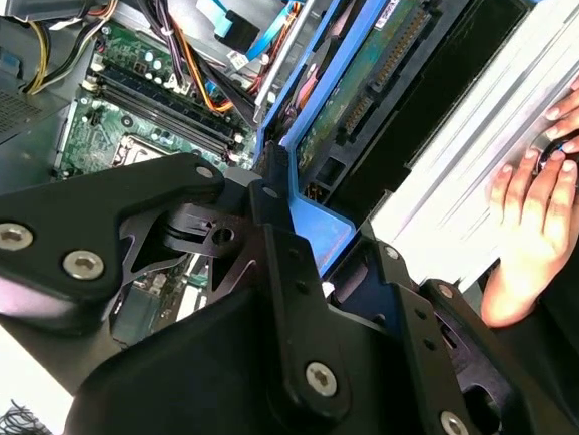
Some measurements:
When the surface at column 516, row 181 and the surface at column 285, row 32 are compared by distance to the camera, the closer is the surface at column 285, row 32.
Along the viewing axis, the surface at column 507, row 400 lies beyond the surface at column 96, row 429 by 4.4 centimetres.
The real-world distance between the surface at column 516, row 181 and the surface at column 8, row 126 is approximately 48.8 centimetres.
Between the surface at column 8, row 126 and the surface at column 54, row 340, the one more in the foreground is the surface at column 54, row 340.
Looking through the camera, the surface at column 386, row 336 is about 9.1 centimetres away.
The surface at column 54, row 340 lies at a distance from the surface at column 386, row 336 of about 6.6 centimetres.
